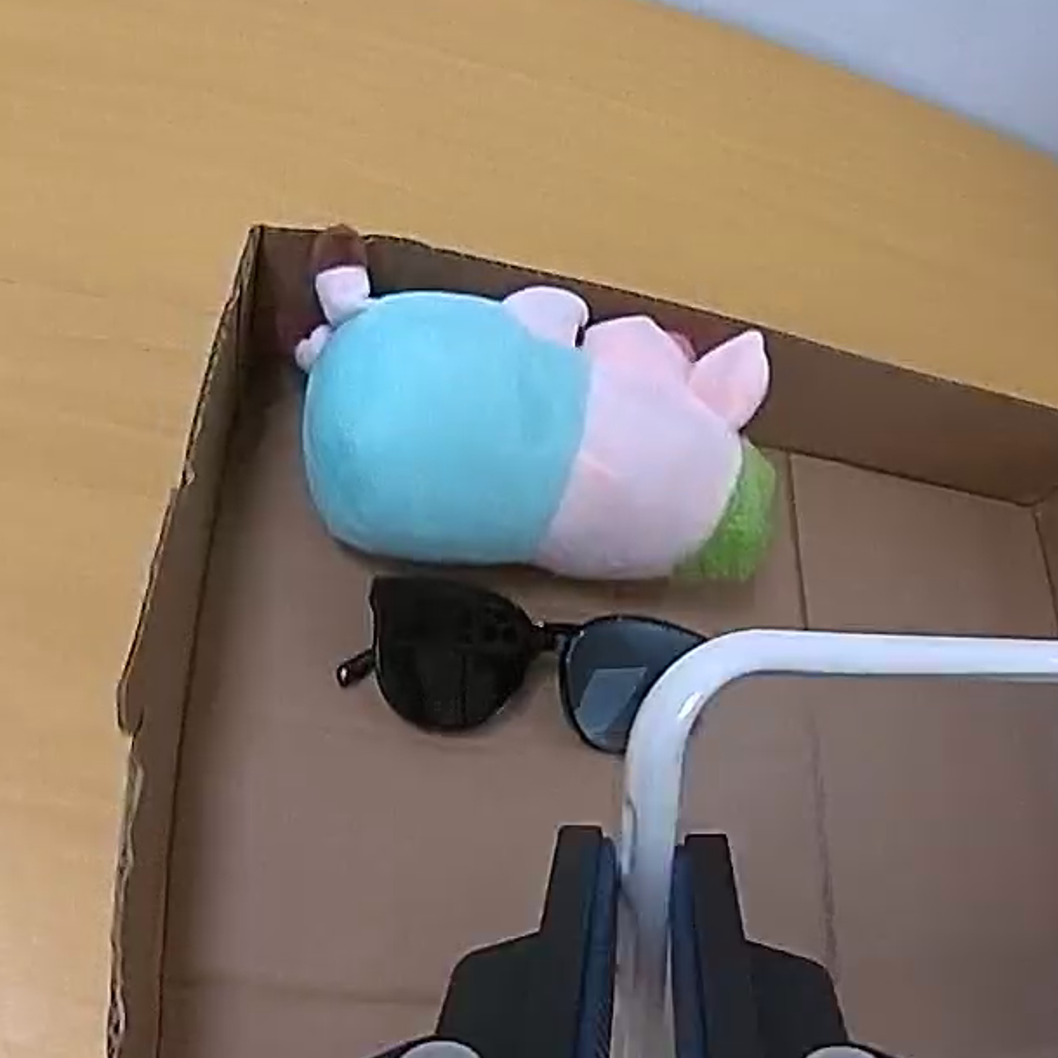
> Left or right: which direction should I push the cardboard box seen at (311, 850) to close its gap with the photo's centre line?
right
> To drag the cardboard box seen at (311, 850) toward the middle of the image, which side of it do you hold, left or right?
right
